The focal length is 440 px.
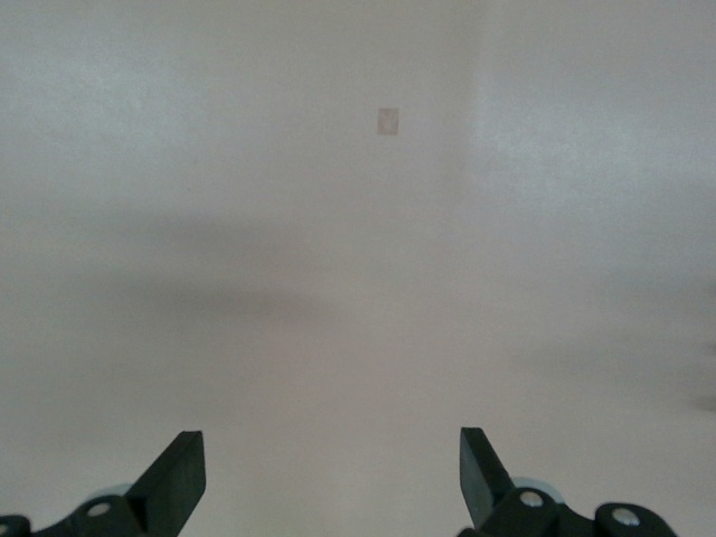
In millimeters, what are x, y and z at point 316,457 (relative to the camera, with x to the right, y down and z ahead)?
(-62, 252, 593)

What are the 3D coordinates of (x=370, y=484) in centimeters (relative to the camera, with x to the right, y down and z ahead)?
(1.3, 29.4, 59.9)

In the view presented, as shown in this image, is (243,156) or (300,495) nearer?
(243,156)

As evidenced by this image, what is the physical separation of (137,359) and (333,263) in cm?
29.5

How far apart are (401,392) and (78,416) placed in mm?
445

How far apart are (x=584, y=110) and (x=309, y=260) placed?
1.194 ft

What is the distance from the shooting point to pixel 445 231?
0.524 m

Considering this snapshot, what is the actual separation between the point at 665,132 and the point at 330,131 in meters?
0.384

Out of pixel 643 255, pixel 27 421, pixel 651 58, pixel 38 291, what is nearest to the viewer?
pixel 651 58

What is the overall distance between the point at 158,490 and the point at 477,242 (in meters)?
0.463

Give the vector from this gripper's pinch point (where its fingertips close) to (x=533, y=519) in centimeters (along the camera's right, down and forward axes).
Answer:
(4.9, -0.7, -6.8)

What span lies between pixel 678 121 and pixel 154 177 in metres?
0.615

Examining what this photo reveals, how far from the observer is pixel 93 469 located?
610 millimetres

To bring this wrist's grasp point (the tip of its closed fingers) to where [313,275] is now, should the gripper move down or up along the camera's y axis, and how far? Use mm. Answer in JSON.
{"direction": "up", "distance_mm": 59}

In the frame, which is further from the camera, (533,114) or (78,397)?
(78,397)

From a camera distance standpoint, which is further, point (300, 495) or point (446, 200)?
point (300, 495)

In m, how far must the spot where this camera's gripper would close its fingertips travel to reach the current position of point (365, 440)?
0.451

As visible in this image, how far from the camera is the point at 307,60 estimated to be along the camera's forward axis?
0.491m

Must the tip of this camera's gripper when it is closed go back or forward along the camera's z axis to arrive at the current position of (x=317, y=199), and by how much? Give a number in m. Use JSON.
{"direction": "forward", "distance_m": 0.358}

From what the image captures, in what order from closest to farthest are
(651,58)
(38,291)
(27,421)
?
(651,58) < (38,291) < (27,421)

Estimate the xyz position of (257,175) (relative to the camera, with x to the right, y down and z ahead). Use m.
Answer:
(-0.124, -0.118, 0.519)

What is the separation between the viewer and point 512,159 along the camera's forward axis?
0.504 m

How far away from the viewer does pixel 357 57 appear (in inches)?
19.22

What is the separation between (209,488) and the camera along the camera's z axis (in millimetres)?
609

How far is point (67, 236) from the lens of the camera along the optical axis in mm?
542

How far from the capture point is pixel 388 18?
0.479 meters

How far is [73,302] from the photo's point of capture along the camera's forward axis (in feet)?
1.836
